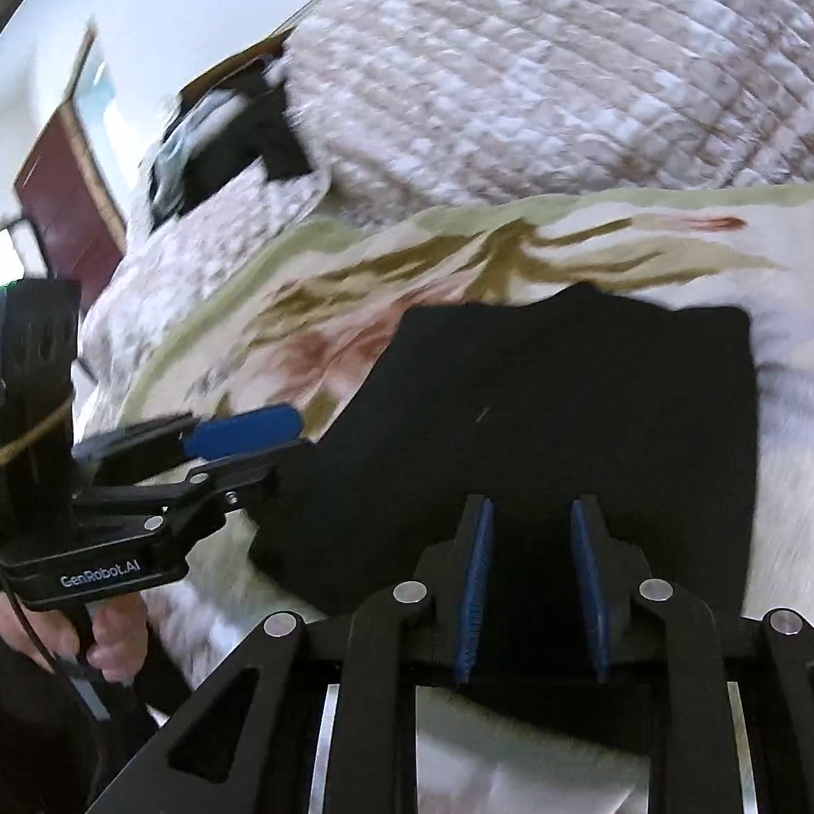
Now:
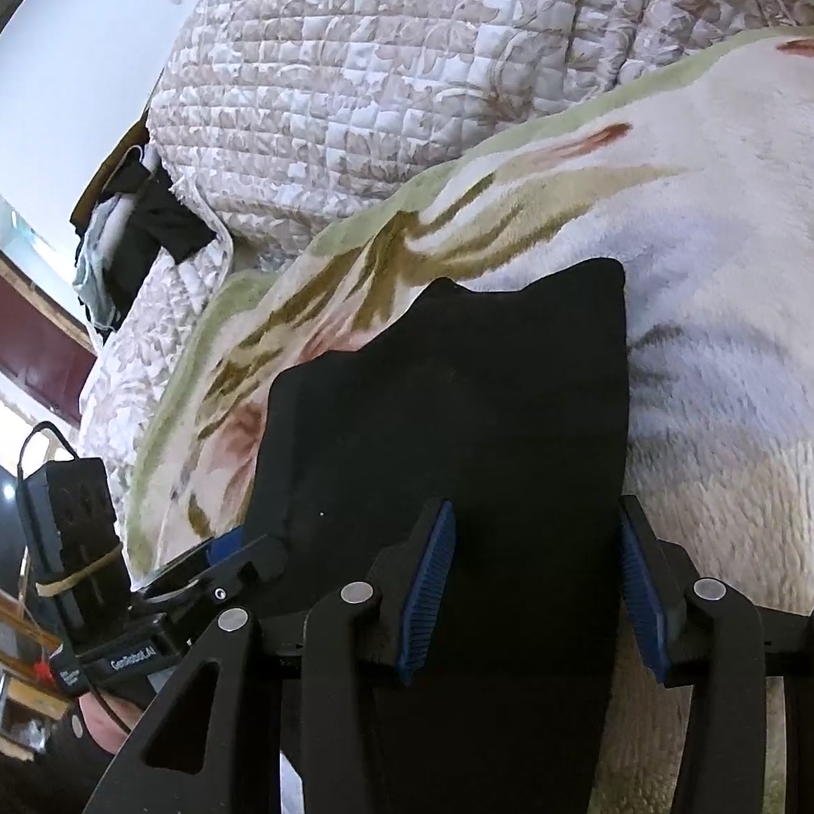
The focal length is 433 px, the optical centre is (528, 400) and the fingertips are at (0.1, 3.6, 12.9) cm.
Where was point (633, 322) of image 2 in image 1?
[755, 354]
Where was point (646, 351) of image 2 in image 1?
[762, 375]
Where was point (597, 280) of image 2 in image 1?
[736, 320]
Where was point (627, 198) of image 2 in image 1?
[750, 275]
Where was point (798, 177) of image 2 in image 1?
out of view
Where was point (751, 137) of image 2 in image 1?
out of view
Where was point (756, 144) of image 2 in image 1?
out of view
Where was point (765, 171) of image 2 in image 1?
out of view
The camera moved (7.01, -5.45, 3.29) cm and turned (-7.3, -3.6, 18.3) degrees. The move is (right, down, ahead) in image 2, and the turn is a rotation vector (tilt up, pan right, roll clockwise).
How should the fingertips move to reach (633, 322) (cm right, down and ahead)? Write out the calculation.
In image 1: (755, 354)
Lens distortion: too large to triangulate
Depth by eye: about 15.5 cm
Right of the camera: about 3.9 cm
Down from the camera: about -2.9 cm
Offset = (right, down, depth) - fingertips = (3.9, -2.9, 15.5) - (0.1, 3.6, 12.9) = (3.8, -6.5, 2.6) cm
Would closing now pinch that exact spot? no
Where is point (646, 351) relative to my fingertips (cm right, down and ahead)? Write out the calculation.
In image 1: (762, 375)
Lens distortion: too large to triangulate
Depth by eye: about 14.4 cm
Right of the camera = (x - centre x) * depth / focal length = (646 - 528) * 14.4 / 433 = 3.9 cm
Down from the camera = (y - centre y) * depth / focal length = (351 - 400) * 14.4 / 433 = -1.6 cm
Offset = (right, down, depth) - fingertips = (3.9, -1.6, 14.4) - (0.1, 3.6, 12.9) = (3.8, -5.2, 1.5) cm
Would closing now pinch that exact spot? no
